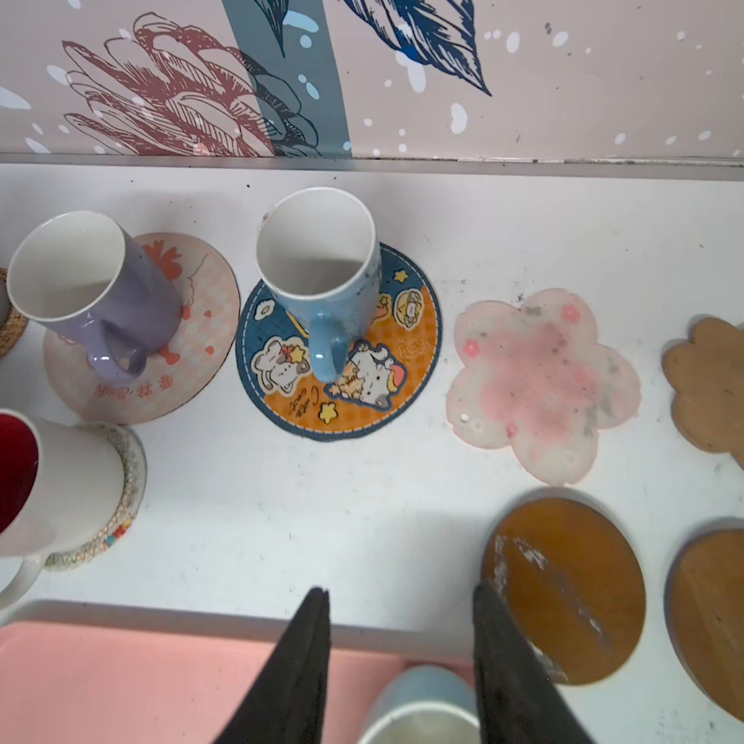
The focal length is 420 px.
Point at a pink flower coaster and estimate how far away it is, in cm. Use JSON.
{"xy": [542, 389], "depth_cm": 33.9}
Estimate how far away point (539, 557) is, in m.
0.292
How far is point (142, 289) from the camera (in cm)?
31.9
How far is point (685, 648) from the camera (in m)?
0.271
